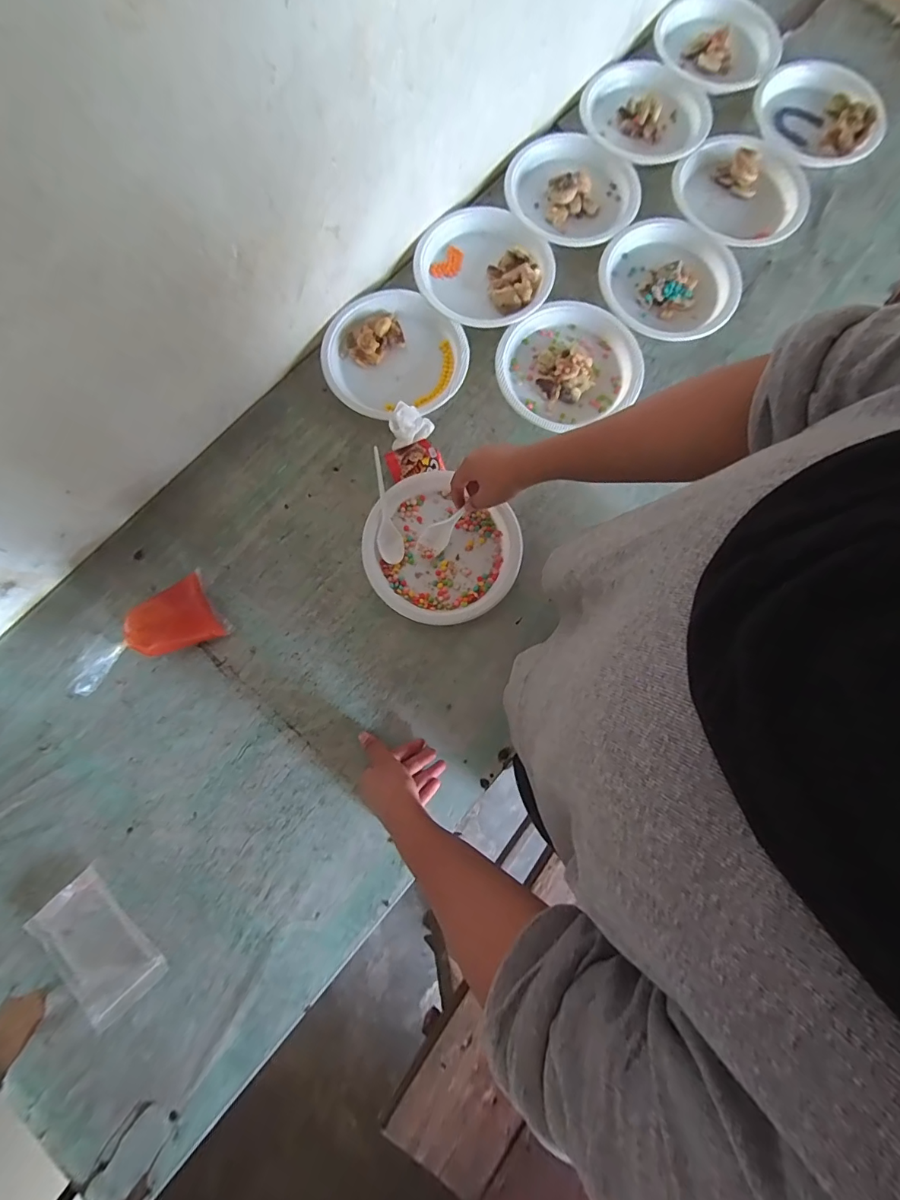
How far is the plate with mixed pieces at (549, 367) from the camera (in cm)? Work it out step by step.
Opposite edges: (494, 367), (645, 367)
Actual size: about 21.7 cm
Size in the image = 645 - 494 = 151 px
Focal length: about 460 px
Distance from the camera = focal length * actual size / size in the image = 460 * 21.7 / 151 = 66.1 cm
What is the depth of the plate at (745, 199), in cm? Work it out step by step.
Opposite edges: (671, 190), (810, 190)
Actual size: about 21.8 cm
Size in the image = 810 - 671 = 139 px
Distance from the camera = focal length * actual size / size in the image = 460 * 21.8 / 139 = 72.1 cm
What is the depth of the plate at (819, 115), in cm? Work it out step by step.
Opposite edges: (753, 114), (886, 114)
Actual size: about 21.8 cm
Size in the image = 886 - 753 = 133 px
Distance from the camera = focal length * actual size / size in the image = 460 * 21.8 / 133 = 75.4 cm
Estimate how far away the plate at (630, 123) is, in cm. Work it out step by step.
Opposite edges: (592, 79), (698, 146)
Actual size: about 20.5 cm
Size in the image = sqrt((698 - 592)^2 + (146 - 79)^2) = 125 px
Distance from the camera = focal length * actual size / size in the image = 460 * 20.5 / 125 = 75.4 cm
